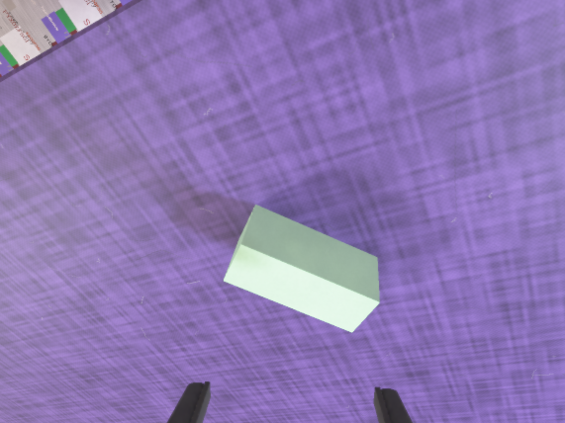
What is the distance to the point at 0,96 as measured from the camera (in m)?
0.210

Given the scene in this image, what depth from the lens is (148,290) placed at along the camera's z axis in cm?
28.4

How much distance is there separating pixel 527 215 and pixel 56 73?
246 mm

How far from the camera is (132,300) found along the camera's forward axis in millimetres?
295

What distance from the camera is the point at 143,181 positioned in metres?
0.228

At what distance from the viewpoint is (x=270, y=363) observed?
315mm

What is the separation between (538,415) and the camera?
0.301m

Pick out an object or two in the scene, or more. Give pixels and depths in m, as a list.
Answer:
- block (305, 270): 0.201 m

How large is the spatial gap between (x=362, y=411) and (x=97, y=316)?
23.3 cm

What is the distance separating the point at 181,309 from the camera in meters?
0.292

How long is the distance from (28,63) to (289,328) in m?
0.221

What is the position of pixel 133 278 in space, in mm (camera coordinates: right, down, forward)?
(-105, 47, 279)

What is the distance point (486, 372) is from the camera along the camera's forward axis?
0.919 feet

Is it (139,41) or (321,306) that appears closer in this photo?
(139,41)

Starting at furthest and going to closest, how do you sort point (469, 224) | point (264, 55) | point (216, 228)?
1. point (216, 228)
2. point (469, 224)
3. point (264, 55)

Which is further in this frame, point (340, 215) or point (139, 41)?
point (340, 215)

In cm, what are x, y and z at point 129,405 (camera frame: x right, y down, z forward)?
(-15.3, 19.4, 39.6)

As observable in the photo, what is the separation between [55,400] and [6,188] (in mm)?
278
